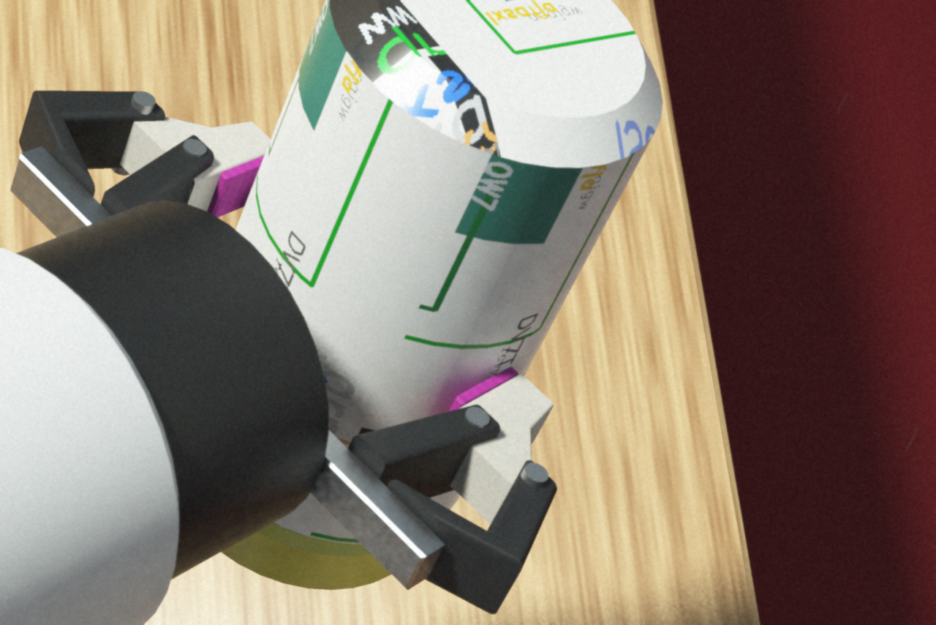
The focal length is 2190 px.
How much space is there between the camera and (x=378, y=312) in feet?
1.278

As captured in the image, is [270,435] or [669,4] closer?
[270,435]

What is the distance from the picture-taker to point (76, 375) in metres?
0.329

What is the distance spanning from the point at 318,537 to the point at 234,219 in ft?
0.903

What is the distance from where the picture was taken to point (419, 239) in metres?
0.378

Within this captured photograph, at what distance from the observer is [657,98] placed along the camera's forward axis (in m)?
0.391

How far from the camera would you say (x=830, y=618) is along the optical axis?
1.281 m

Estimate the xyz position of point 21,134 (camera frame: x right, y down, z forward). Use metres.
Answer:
(-0.086, -0.034, 0.422)

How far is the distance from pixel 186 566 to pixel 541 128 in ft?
0.308

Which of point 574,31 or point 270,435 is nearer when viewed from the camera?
point 270,435

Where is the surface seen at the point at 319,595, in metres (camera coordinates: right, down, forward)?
(-0.043, 0.083, 0.639)

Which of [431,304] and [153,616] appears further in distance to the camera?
[153,616]

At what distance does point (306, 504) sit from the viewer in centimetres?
42.3

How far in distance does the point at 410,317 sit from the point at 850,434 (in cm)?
97.2

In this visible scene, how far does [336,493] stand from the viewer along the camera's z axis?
0.377 m

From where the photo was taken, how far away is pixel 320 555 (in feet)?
1.430

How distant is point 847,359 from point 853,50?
22.0 cm
